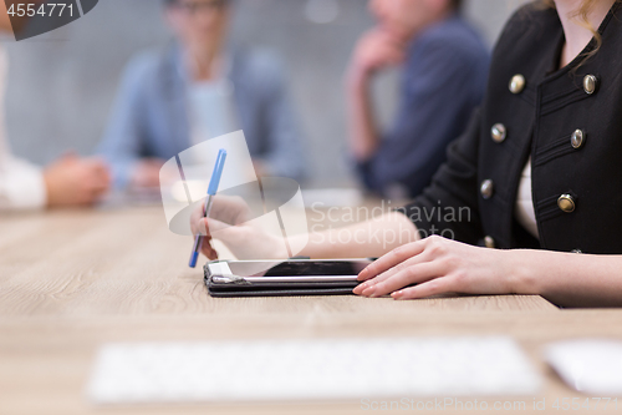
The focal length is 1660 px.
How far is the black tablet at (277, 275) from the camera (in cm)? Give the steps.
Edges: (204, 279), (357, 276)
Actual size ≈ 15.0 cm
Size in the image = sqrt((357 - 204)^2 + (279 - 276)^2) = 153 px
Depth = focal length * actual size / size in the image = 1660 * 15.0 / 153 = 162.7 cm
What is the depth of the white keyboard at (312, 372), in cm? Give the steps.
Edges: (89, 378), (534, 367)
Actual size ≈ 37.9 cm
Size in the image = sqrt((534 - 89)^2 + (378 - 367)^2) = 445 px
Depth = focal length * actual size / size in the image = 1660 * 37.9 / 445 = 141.4 cm
